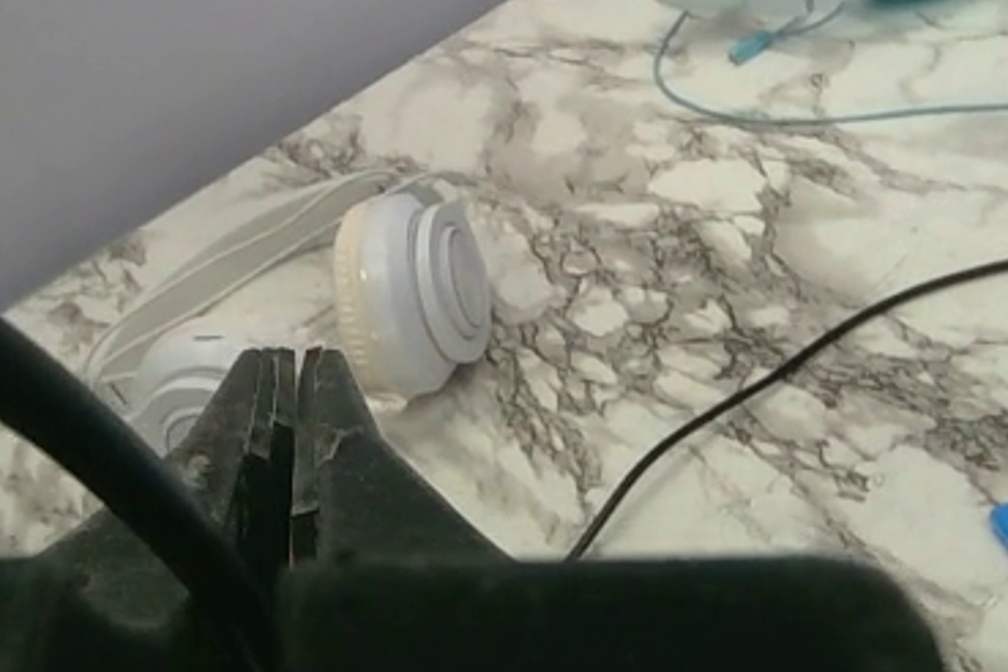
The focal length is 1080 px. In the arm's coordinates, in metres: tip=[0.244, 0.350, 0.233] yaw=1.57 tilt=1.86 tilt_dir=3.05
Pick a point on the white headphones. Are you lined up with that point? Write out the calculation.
White headphones: at (411, 271)
Spot straight below the gripper: below the image
Gap right in the image: about -0.016 m
Gap up in the image: about 0.236 m
Image right, in the arm's axes = (cos(yaw), sin(yaw)) = (cos(1.57), sin(1.57)) = (0.001, 1.000)
Image up, in the arm's axes = (-sin(yaw), cos(yaw)) = (-1.000, 0.001)
Move = gap right * image right + gap up * image up = -0.016 * (0.001, 1.000) + 0.236 * (-1.000, 0.001) = (-0.236, -0.016) m
New position = tip + move = (0.244, 0.350) + (-0.236, -0.016) = (0.008, 0.334) m
Length of the move = sqrt((-0.236)^2 + (-0.016)^2) = 0.237 m
Lined up (within 0.02 m)? 0.237 >= 0.02, so no
